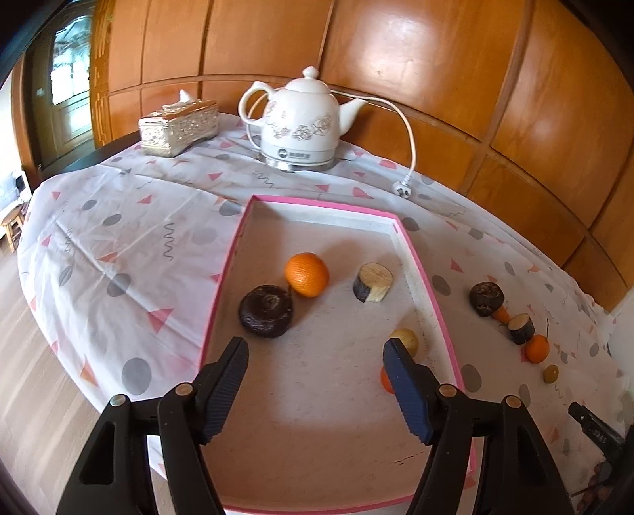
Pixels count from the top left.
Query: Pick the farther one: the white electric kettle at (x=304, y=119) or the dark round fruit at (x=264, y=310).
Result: white electric kettle
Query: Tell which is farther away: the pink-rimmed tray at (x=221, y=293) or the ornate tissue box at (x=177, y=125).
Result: ornate tissue box
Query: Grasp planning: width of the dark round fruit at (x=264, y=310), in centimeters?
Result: 4.1
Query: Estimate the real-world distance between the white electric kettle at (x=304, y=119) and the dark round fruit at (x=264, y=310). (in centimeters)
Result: 32.6
